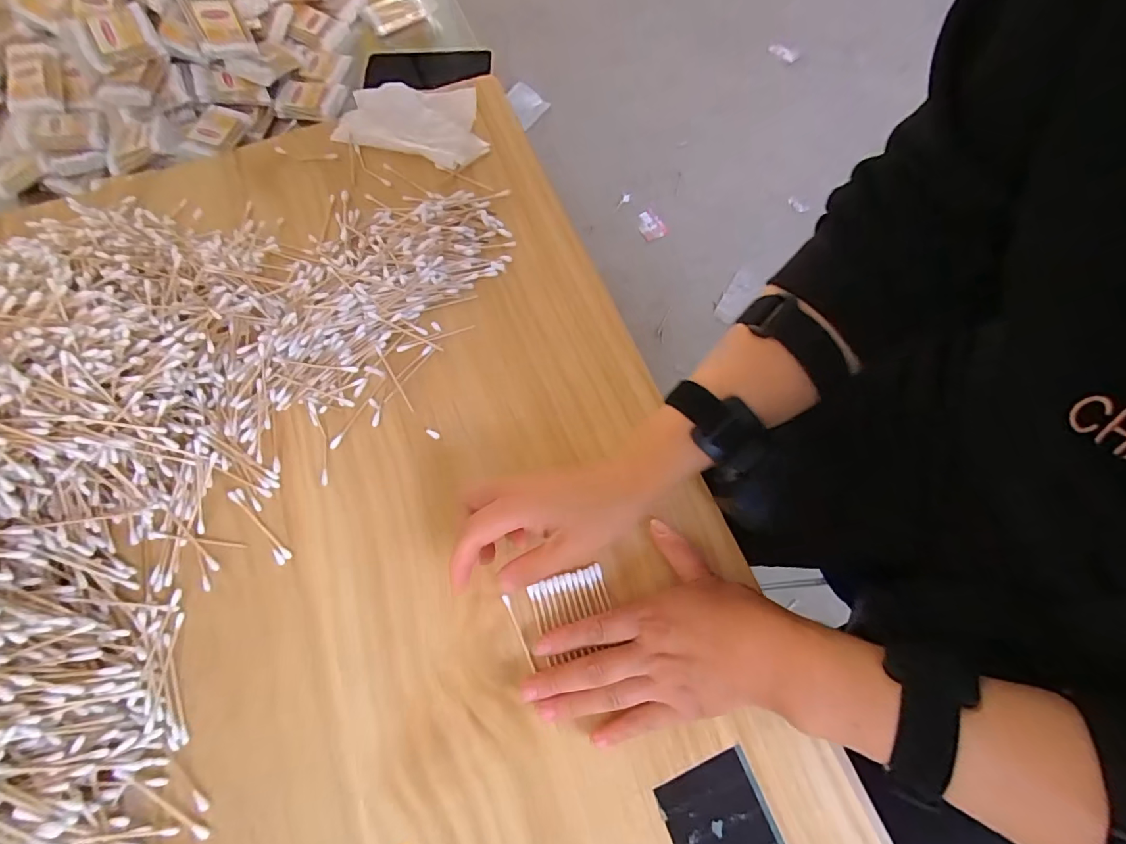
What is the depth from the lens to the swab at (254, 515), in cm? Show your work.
Opposite edges: (234, 489), (288, 561)
True size across the line of sight: about 6.7 cm
Size in the image = sqrt((288 - 234)^2 + (561 - 489)^2) = 90 px
Focal length: about 470 px
Distance = focal length * true size / size in the image = 470 * 6.7 / 90 = 35.0 cm
